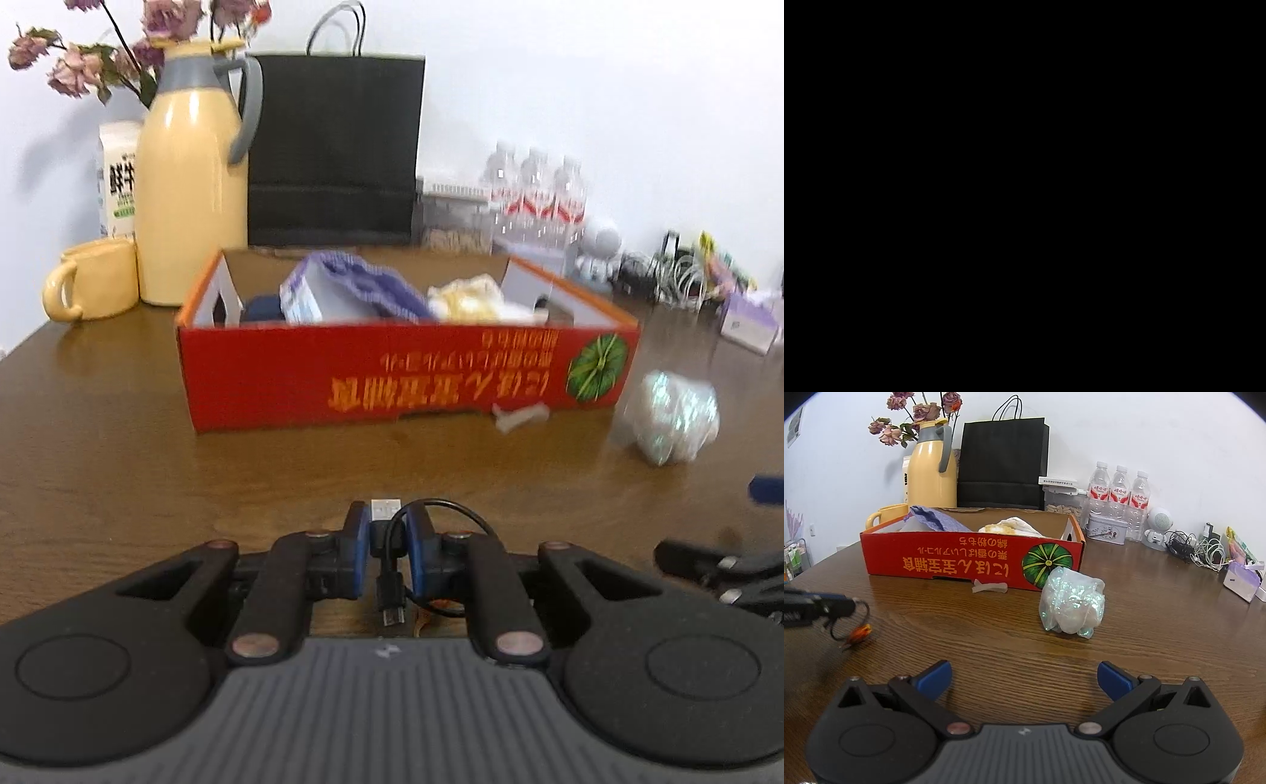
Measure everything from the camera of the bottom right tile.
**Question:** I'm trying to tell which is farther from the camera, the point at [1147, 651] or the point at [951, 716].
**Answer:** The point at [1147, 651] is further away.

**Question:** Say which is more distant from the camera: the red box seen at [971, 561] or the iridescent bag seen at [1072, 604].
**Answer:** I'd go with the red box.

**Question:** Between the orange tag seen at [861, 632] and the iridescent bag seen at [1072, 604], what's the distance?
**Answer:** It comes to 20.2 centimeters.

